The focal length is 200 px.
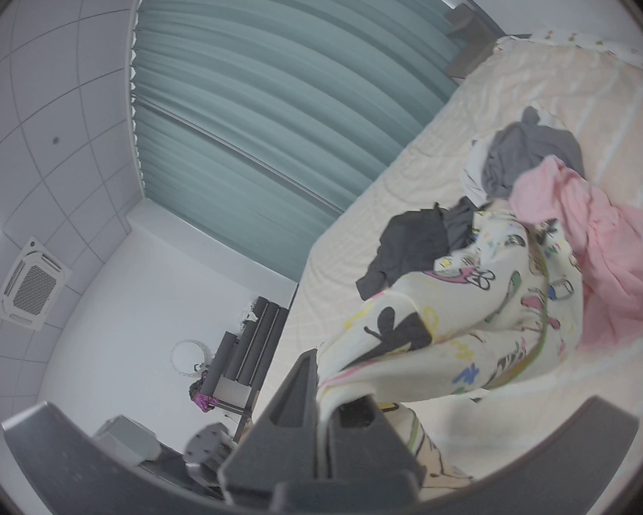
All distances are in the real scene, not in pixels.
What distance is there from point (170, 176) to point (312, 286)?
224.8cm

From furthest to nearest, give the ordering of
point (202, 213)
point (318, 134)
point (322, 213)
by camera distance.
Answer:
point (202, 213)
point (322, 213)
point (318, 134)

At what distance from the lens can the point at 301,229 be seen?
2.119m

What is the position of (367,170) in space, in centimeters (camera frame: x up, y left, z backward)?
(66.5, -35.5, -141.7)

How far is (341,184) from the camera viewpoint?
157.2cm

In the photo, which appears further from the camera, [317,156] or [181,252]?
[181,252]

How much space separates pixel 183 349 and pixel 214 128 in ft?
8.827

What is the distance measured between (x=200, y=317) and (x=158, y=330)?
0.634 meters

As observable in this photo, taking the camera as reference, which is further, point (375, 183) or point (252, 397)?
point (252, 397)

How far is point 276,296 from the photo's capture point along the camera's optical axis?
113.31 inches

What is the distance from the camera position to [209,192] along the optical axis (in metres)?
2.003

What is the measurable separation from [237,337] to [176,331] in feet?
2.908

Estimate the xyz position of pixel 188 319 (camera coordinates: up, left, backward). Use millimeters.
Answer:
(-895, 1865, -2376)

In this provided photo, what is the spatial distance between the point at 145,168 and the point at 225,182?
142.8 cm

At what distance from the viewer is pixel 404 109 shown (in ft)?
3.310

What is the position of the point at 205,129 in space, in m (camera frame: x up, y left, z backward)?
(1.132, 1.035, -1.384)

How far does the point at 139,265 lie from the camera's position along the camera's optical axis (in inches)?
89.47

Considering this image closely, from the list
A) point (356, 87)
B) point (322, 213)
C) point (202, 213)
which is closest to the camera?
point (356, 87)

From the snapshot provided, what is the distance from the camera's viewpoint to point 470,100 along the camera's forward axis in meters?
0.460

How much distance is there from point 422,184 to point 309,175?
112.5 centimetres

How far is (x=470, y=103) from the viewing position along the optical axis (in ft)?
1.498

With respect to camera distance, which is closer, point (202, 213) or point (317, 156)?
point (317, 156)

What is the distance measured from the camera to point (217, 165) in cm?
167.3
